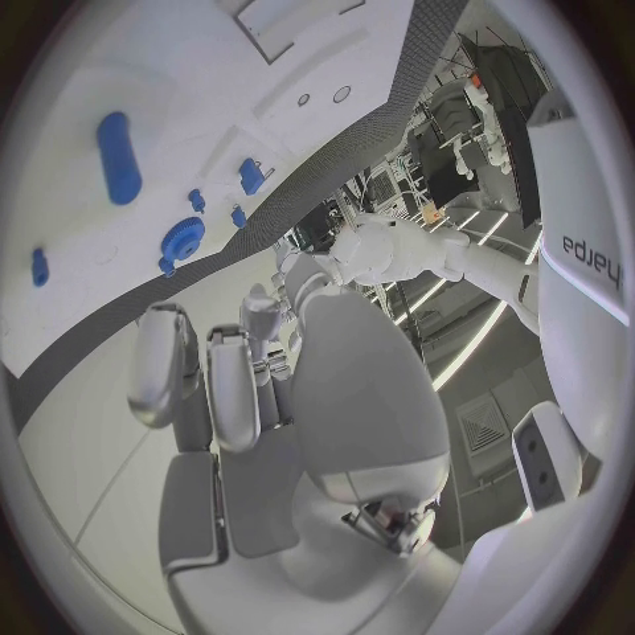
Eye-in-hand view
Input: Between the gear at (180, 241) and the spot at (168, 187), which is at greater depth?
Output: gear at (180, 241)
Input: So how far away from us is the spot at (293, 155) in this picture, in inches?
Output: 8.2
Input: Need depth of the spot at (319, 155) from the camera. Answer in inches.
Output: 10.5
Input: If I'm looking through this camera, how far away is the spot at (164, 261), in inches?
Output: 7.5
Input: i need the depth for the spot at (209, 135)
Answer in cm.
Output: 9.9
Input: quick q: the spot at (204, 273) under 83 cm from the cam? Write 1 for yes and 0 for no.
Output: 1
